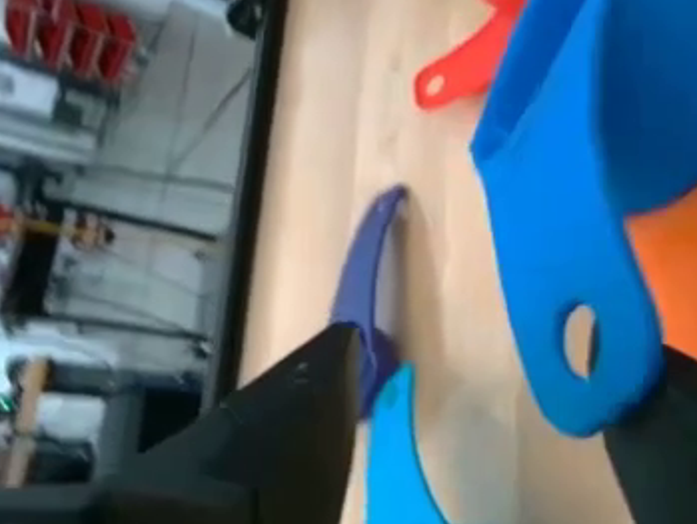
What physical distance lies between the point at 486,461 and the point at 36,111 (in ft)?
17.57

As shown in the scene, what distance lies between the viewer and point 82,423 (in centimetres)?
271.2

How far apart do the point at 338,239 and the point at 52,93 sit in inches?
203.69

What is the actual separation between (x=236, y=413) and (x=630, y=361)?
0.05 metres

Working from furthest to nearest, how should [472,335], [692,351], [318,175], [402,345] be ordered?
[318,175], [402,345], [472,335], [692,351]

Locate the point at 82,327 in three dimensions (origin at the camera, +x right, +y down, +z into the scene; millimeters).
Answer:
(-1208, 296, 3118)

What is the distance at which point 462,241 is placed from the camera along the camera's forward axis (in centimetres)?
29.2

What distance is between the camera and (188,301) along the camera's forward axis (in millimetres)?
3478

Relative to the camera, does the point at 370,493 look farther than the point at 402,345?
No

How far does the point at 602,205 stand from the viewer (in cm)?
9.4

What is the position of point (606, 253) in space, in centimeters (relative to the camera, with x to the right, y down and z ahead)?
(3.8, -0.1, 9.2)

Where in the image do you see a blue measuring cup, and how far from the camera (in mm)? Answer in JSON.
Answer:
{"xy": [652, 41], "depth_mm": 118}

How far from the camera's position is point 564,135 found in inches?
4.21

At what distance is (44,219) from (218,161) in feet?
4.58

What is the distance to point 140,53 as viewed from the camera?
504.7 cm

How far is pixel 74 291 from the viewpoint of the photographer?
329.6 cm

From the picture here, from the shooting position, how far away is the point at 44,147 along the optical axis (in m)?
4.93

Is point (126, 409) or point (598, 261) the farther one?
point (126, 409)
